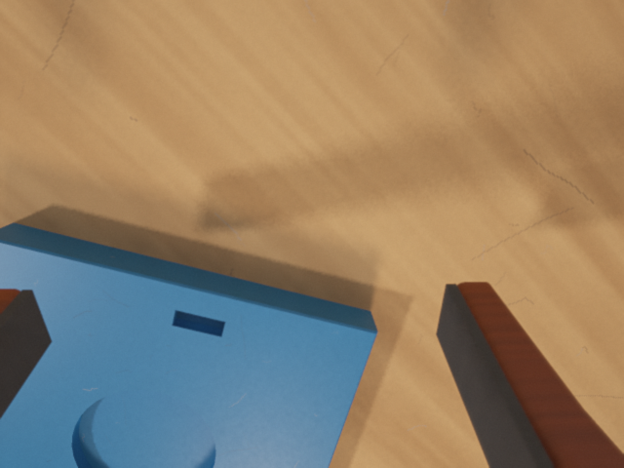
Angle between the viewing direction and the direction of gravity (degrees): 17
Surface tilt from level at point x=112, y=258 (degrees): 90
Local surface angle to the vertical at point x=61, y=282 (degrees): 90
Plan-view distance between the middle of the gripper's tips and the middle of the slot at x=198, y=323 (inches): 0.8
